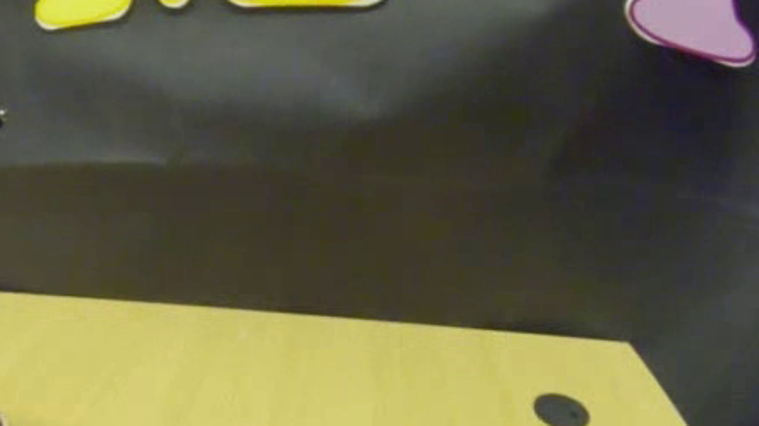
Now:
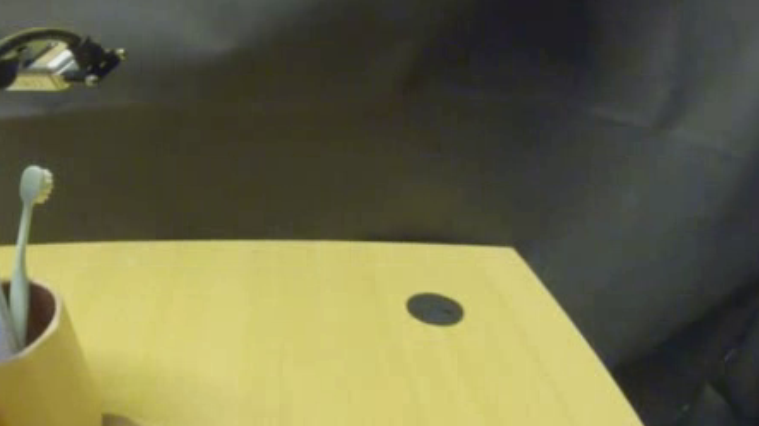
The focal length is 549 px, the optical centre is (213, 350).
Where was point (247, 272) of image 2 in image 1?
[371, 359]
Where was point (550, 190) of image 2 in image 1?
[678, 286]
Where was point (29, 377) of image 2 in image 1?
moved
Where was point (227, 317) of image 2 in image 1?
[352, 411]
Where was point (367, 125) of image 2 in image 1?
[511, 208]
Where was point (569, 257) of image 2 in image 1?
[687, 357]
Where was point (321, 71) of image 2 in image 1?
[471, 145]
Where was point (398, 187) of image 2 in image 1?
[532, 276]
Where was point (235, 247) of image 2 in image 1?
[356, 327]
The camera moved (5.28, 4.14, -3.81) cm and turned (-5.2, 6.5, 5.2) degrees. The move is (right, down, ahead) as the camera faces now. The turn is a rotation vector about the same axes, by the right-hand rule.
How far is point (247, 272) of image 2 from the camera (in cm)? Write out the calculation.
Match in image 1: (371, 359)
Lens distortion: too large to triangulate
Depth ≈ 53.9 cm
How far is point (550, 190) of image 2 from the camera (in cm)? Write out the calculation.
Match in image 1: (678, 286)
Lens distortion: too large to triangulate
Depth ≈ 48.6 cm
